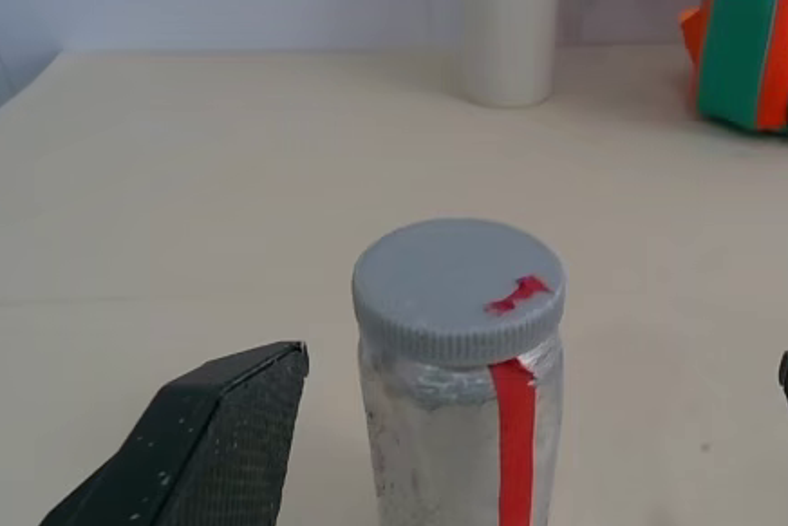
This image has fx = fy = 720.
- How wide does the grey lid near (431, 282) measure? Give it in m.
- 0.043 m.
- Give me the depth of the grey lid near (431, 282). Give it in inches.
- 5.8 in.
